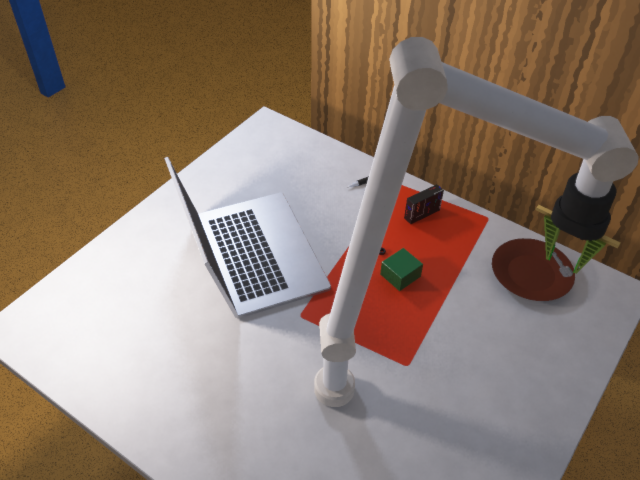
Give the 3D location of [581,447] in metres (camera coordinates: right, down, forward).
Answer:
(0.765, 0.607, 2.029)

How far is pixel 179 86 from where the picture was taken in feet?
10.502

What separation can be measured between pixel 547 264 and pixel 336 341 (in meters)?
0.651

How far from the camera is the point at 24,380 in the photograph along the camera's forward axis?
1399 mm

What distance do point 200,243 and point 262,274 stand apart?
0.781 feet

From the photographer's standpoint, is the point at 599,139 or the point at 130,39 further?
the point at 130,39

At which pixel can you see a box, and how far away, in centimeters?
(401, 269), 153.4 centimeters

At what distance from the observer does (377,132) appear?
214.8cm

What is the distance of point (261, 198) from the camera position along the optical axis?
1.726m

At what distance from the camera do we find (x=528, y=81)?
1726mm

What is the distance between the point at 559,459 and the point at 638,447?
35.88 inches

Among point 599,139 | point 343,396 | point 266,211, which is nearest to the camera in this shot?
point 599,139

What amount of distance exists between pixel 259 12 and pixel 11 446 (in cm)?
250.5

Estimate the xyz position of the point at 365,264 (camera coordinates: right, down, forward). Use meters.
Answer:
(0.070, 0.038, 1.063)

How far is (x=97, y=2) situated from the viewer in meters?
3.700

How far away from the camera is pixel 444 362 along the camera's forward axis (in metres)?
1.427

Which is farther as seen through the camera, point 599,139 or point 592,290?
point 592,290

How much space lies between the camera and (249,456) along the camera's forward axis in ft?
4.211
